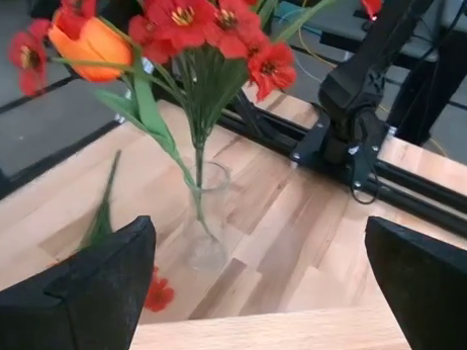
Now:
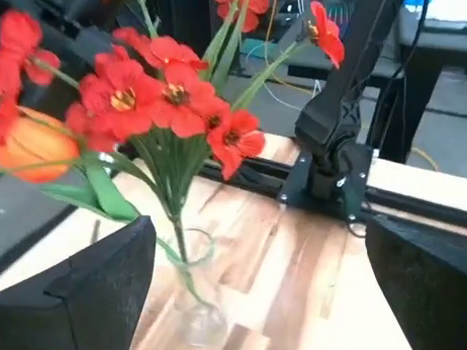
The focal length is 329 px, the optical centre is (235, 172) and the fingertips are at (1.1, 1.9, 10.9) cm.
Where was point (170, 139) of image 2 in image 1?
[213, 61]
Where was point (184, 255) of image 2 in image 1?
[200, 182]
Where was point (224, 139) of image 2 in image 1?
[262, 66]
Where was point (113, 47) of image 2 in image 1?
out of view
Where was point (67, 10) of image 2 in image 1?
out of view
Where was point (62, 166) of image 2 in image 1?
[116, 70]
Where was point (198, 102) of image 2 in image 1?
[244, 30]
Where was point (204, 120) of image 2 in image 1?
[247, 48]
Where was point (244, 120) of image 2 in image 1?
[281, 53]
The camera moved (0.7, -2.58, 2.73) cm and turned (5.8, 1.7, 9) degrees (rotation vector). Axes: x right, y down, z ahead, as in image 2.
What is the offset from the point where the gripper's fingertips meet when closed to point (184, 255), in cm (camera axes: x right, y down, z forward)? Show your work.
In image 1: (200, 182)
Lens distortion: small
With the camera's turn undone = (200, 182) rotated by (-5.8, -1.7, -9) degrees = (194, 222)
Shift in y = 222 − 255 = -33 px
Pixels from centre = 222 − 172 = 50 px
Depth = (focal length × move down − pixels from centre × move ahead) ÷ shift = (329 × (-2.58) − 50 × 2.73) ÷ (-33) = (-848.82 − 136.5) ÷ (-33) = -985.32 ÷ (-33) = 29.9 cm
Right of the camera = (x − centre x) × depth ÷ focal length = (184 − 235) × 29.9 ÷ 329 = -4.6 cm
Down from the camera = (y − centre y) × depth ÷ focal length = (255 − 172) × 29.9 ÷ 329 = 7.5 cm
From the fingertips = (right, down, depth) − fingertips = (-4.6, 7.5, 29.9) − (1.1, 1.9, 10.9) = (-5.7, 5.6, 19.0) cm
Is that point where the fingertips would close? no
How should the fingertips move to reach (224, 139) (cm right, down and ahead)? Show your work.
In image 1: (262, 66)
Lens distortion: small
With the camera's turn undone = (262, 66) rotated by (-5.8, -1.7, -9) degrees = (238, 100)
Shift in y = 100 − 139 = -39 px
Pixels from centre = 100 − 172 = -72 px
Depth = (focal length × move down − pixels from centre × move ahead) ÷ shift = (329 × (-2.58) − (-72) × 2.73) ÷ (-39) = (-848.82 − (-196.56)) ÷ (-39) = -652.26 ÷ (-39) = 16.7 cm
Right of the camera = (x − centre x) × depth ÷ focal length = (224 − 235) × 16.7 ÷ 329 = -0.6 cm
Down from the camera = (y − centre y) × depth ÷ focal length = (139 − 172) × 16.7 ÷ 329 = -1.7 cm
From the fingertips = (right, down, depth) − fingertips = (-0.6, -1.7, 16.7) − (1.1, 1.9, 10.9) = (-1.7, -3.6, 5.8) cm
Is that point where the fingertips would close? no
